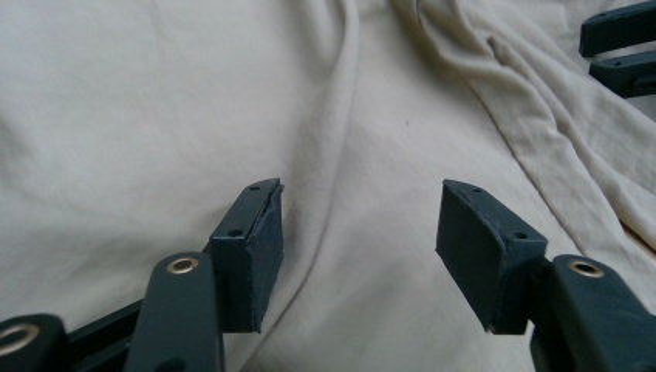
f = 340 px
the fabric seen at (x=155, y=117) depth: 15cm
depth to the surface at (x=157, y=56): 16cm
